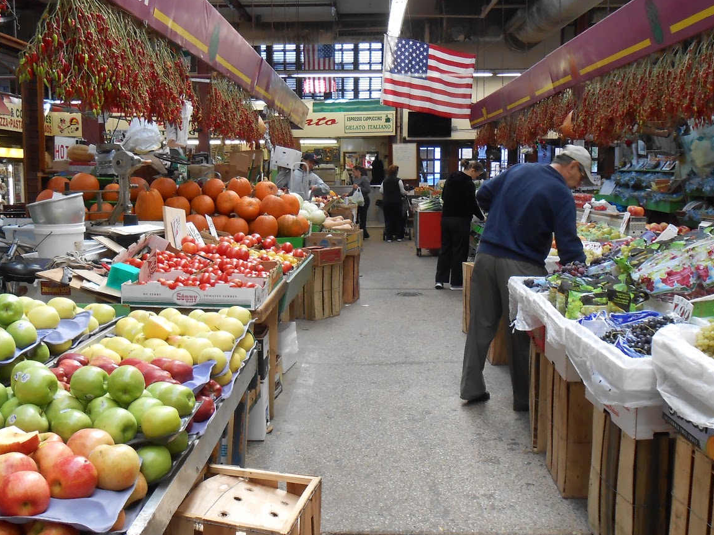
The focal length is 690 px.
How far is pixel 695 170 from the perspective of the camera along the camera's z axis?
829cm

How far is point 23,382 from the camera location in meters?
1.99

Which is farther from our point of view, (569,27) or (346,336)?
(569,27)

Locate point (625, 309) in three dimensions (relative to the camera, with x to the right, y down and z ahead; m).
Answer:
(1.34, 0.21, 3.46)

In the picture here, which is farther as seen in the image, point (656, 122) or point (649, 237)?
point (656, 122)

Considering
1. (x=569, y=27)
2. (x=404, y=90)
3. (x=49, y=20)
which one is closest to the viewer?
(x=49, y=20)

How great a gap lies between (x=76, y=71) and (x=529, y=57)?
17991 mm

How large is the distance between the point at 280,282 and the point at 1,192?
12.0m

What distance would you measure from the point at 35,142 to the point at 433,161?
14319 mm

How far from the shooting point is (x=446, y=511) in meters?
3.40

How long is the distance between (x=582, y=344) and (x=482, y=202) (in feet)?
8.95

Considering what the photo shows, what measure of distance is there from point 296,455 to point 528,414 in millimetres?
1734

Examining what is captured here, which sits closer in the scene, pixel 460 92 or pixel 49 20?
pixel 49 20

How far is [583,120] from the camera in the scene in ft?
28.3

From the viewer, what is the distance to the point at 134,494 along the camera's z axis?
5.67 ft

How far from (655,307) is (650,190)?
20.0ft

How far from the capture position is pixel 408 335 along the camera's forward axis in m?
7.07

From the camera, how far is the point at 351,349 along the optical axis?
257 inches

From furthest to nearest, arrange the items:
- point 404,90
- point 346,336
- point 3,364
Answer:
point 404,90
point 346,336
point 3,364

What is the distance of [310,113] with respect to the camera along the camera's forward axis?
20.9m

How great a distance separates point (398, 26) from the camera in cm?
1093

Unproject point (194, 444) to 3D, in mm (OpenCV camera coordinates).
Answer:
(-495, 540, 2081)

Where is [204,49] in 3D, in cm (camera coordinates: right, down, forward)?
(-153, -218, 688)
